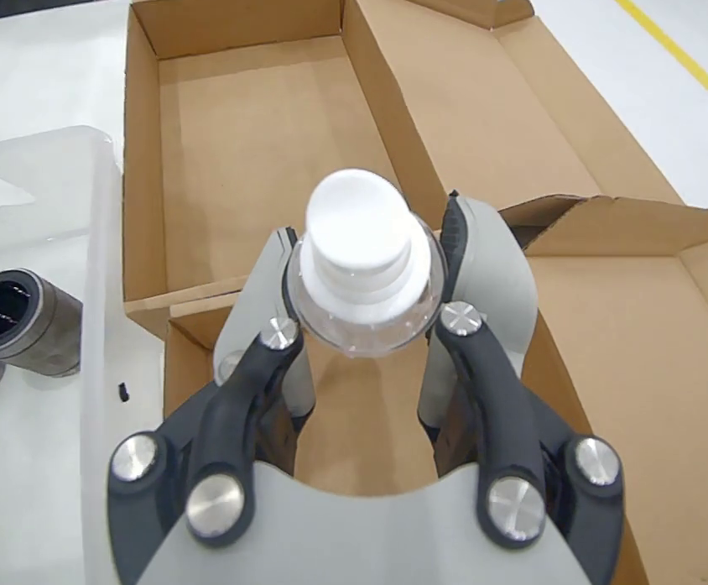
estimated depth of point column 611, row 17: 142.2 centimetres
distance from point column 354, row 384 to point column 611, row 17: 198.5 centimetres
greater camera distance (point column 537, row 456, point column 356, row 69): point column 356, row 69
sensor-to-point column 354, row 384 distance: 28.7 centimetres
